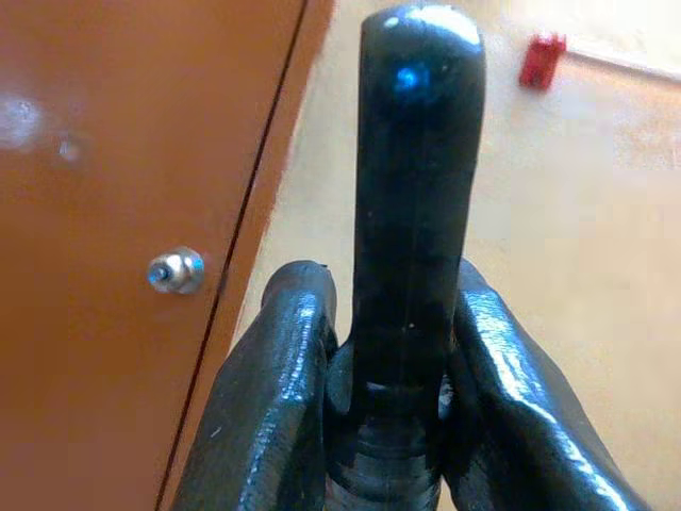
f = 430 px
### Guess how far pixel (185, 377) is from the lens.
0.586 meters.

### depth from camera for pixel (546, 361)
0.064 meters.

### Can you tell how far pixel (619, 264) is from the camera?
0.511 meters.

### Estimate the distance from the camera to pixel (623, 52).
0.509 meters.

